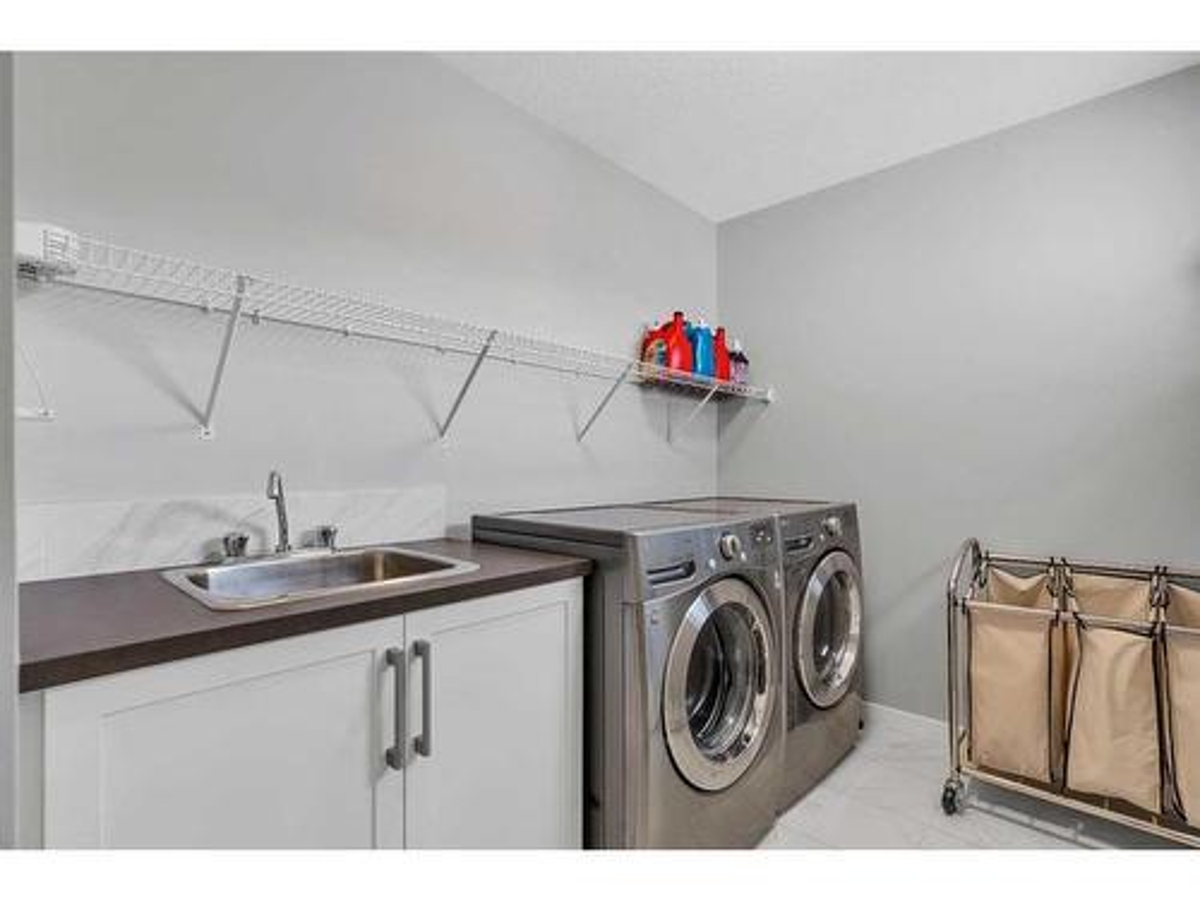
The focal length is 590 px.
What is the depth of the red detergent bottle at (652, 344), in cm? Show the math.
Edges: (653, 324), (654, 365)
Physical size ≈ 19.1 cm
Apparent size = √((654 − 653)² + (365 − 324)²) = 41 px
Depth = focal length × physical size / apparent size = 590 × 19.1 / 41 = 274.9 cm
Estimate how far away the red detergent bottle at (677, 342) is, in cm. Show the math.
Edges: (676, 311), (681, 372)
Physical size ≈ 28.2 cm
Apparent size = √((681 − 676)² + (372 − 311)²) = 61 px
Depth = focal length × physical size / apparent size = 590 × 28.2 / 61 = 272.8 cm
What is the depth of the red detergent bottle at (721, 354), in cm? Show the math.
Edges: (720, 326), (723, 381)
Physical size ≈ 27.2 cm
Apparent size = √((723 − 720)² + (381 − 326)²) = 55 px
Depth = focal length × physical size / apparent size = 590 × 27.2 / 55 = 291.8 cm
